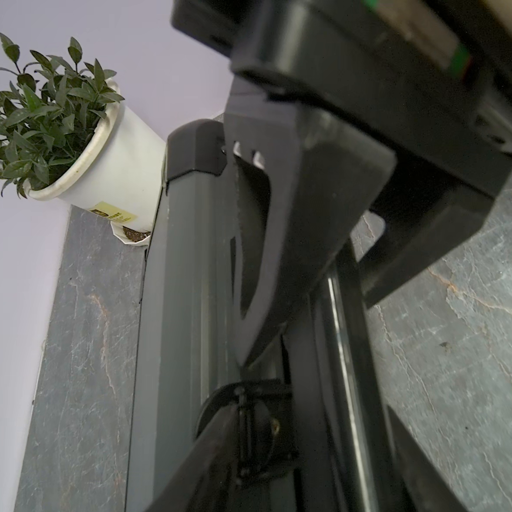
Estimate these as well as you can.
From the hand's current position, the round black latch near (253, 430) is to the left.
